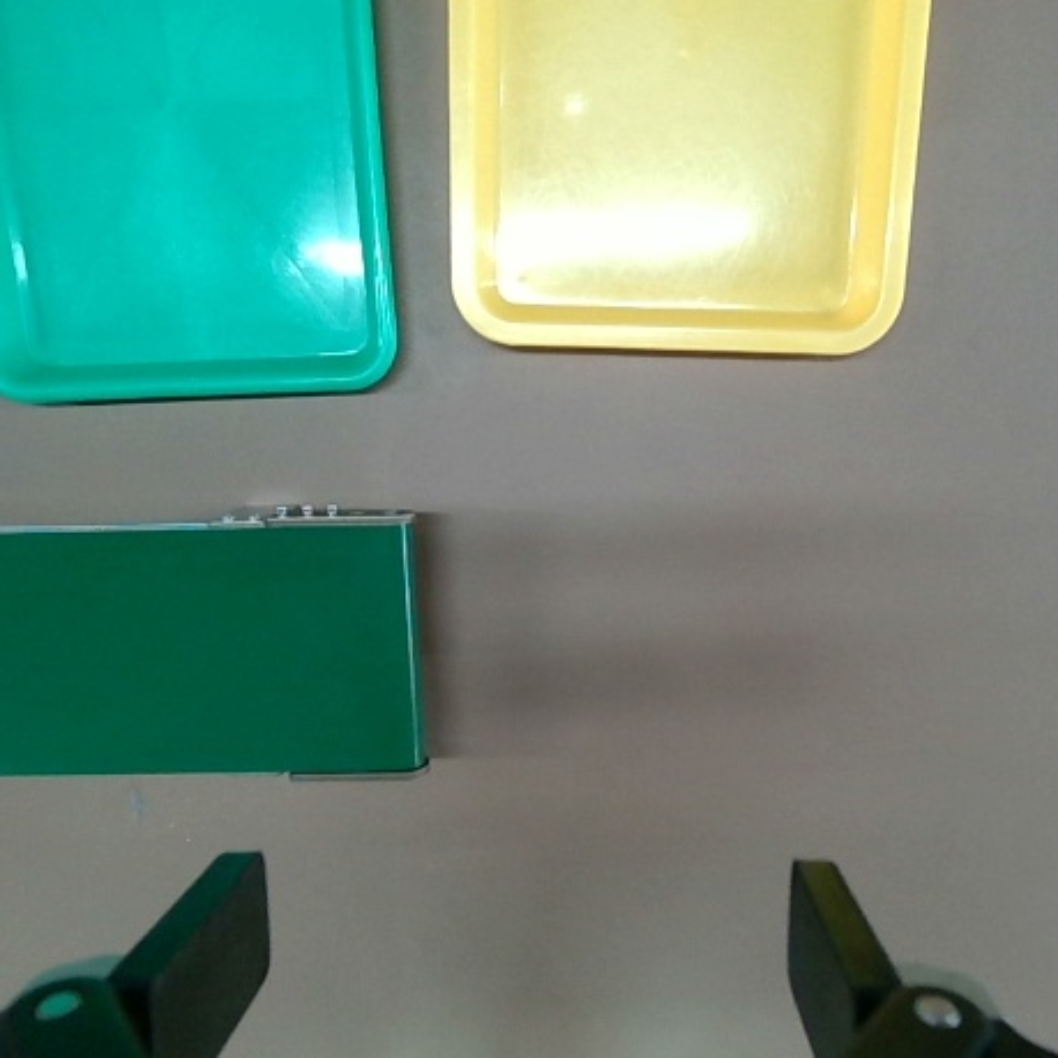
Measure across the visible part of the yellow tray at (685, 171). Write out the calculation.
Physical size ≈ 26.6 cm
Edges: (452, 177), (913, 177)
Apparent size = 913 - 452 = 461 px
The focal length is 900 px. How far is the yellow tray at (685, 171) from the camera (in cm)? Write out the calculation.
Distance from the camera = focal length * physical size / apparent size = 900 * 26.6 / 461 = 51.9 cm
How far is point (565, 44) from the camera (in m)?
0.51
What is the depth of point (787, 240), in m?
0.54
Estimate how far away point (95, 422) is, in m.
0.55
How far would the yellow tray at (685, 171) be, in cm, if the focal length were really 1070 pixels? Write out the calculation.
Distance from the camera = focal length * physical size / apparent size = 1070 * 26.6 / 461 = 61.7 cm
